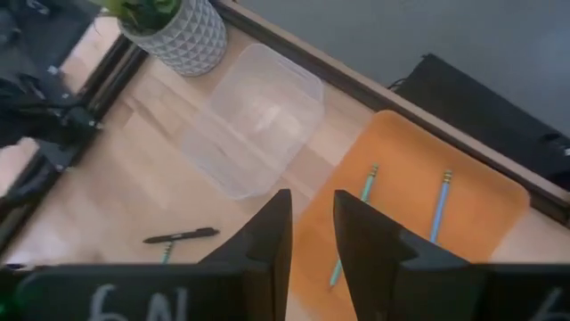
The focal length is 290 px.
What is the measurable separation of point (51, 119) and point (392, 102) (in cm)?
59.3

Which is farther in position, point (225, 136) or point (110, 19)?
point (110, 19)

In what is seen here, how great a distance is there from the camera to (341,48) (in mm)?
1356

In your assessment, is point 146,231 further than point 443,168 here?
Yes

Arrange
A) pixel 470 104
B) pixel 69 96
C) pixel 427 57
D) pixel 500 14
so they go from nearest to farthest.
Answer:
pixel 69 96
pixel 470 104
pixel 427 57
pixel 500 14

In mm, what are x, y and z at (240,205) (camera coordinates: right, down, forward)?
(-68, 74, 458)

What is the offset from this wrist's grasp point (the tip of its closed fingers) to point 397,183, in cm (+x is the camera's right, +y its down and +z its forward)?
(14.4, 1.5, 28.2)

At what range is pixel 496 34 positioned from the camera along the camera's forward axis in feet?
3.783

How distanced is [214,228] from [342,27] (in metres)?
1.239

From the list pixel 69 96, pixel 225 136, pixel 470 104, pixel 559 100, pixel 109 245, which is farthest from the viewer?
pixel 559 100

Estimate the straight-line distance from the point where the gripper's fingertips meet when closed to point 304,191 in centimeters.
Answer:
32.3

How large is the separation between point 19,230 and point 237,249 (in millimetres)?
784

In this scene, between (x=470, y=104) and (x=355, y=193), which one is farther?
(x=470, y=104)

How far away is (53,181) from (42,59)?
161.2 cm

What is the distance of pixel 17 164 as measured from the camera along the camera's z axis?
0.632 metres

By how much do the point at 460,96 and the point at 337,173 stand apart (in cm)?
48.3

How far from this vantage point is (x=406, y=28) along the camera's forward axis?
4.187 feet

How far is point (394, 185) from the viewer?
1.284 ft

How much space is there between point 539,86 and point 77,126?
147.7cm

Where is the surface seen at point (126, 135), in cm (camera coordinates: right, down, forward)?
(-30.8, -4.6, 55.9)

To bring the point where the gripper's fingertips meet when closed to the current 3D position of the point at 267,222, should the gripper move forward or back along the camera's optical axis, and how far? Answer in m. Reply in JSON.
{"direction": "back", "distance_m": 0.033}

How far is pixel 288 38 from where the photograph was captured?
0.473 metres

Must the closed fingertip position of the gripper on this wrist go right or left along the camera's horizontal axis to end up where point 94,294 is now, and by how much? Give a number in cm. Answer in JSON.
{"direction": "left", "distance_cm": 3.3}

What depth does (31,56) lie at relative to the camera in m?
1.745

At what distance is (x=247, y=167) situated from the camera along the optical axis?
46.6 centimetres

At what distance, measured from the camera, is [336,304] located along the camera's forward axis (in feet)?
1.266

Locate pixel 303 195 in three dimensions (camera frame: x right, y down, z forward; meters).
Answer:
(0.029, 0.055, 0.430)
